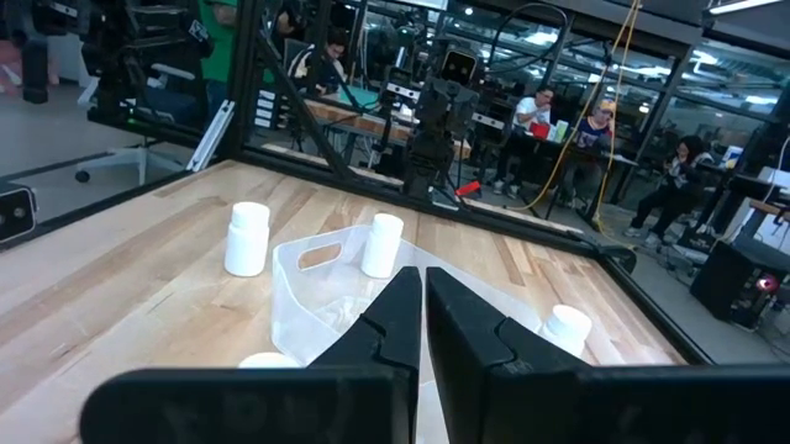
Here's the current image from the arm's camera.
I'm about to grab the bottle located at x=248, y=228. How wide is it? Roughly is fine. ~39 millimeters
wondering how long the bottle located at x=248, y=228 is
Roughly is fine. ~79 millimeters
